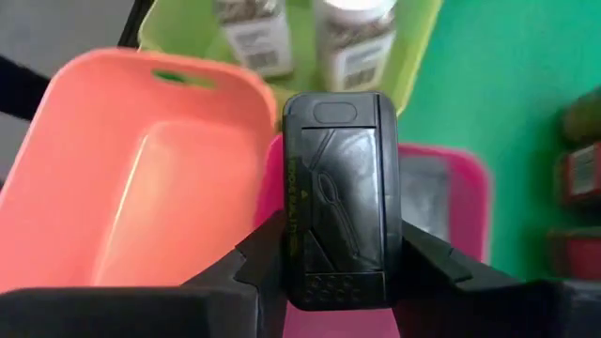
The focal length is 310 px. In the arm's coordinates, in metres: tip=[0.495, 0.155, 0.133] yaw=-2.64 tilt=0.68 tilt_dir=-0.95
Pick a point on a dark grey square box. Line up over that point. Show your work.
Dark grey square box: at (340, 188)
Going straight down, the gripper lands at: (333, 222)
Error right in the image: about 0.002 m
Error up in the image: about 0.004 m
Image right, in the arm's axes = (cos(yaw), sin(yaw)) = (cos(-2.64), sin(-2.64)) = (-0.877, -0.481)
Image up, in the arm's axes = (-sin(yaw), cos(yaw)) = (0.481, -0.877)
Move = error right * image right + error up * image up = 0.002 * (-0.877, -0.481) + 0.004 * (0.481, -0.877) = (0.000, -0.004) m
Target = tip + move = (0.495, 0.155) + (0.000, -0.004) = (0.495, 0.151) m
Length of the move = sqrt(0.000^2 + (-0.004)^2) = 0.004 m
Lined up to begin with (within 0.02 m)? 0.004 < 0.02, so yes
